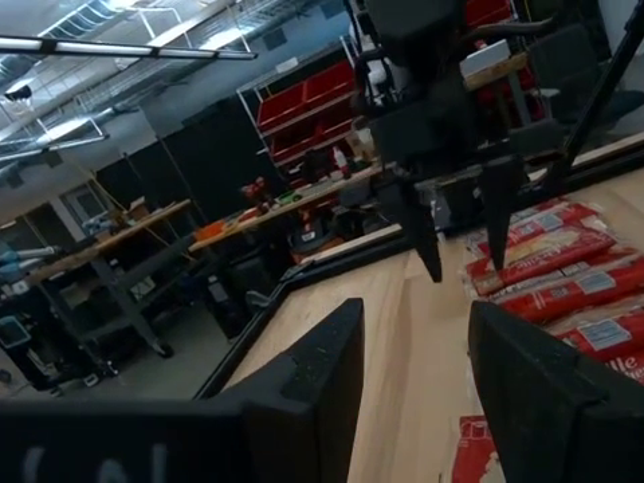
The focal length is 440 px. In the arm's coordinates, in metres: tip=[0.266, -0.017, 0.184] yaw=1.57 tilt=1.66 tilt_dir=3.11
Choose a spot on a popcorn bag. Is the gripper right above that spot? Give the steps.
Popcorn bag: at (609, 330)
Spot straight below the gripper: below the picture
Gap right in the picture ≈ 0.116 m
Gap up in the picture ≈ 0.204 m
Picture right, in the arm's axes = (cos(yaw), sin(yaw)) = (cos(1.57), sin(1.57)) = (0.001, 1.000)
Picture up, in the arm's axes = (-sin(yaw), cos(yaw)) = (-1.000, 0.001)
Move = gap right · picture right + gap up · picture up = 0.116 · (0.001, 1.000) + 0.204 · (-1.000, 0.001) = (-0.204, 0.116) m
Target = tip + move = (0.266, -0.017) + (-0.204, 0.116) = (0.062, 0.099) m
Length of the move = √((-0.204)² + 0.116²) = 0.235 m
Lined up (within 0.02 m)? 0.235 ≥ 0.02, so no
